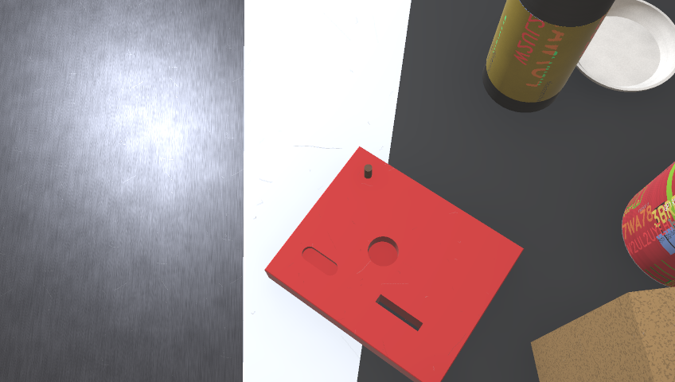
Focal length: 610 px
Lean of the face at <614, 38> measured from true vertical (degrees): 90 degrees
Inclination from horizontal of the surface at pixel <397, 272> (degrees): 0 degrees
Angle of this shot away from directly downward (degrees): 22 degrees
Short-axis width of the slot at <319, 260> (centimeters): 0.9 cm
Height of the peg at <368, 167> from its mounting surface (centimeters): 1.2 cm
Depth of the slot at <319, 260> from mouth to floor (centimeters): 0.4 cm
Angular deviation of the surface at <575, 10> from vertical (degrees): 2 degrees
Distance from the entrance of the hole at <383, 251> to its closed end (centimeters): 1.1 cm
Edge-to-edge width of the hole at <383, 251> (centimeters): 2.0 cm
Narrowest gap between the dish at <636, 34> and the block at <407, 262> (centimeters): 14.0 cm
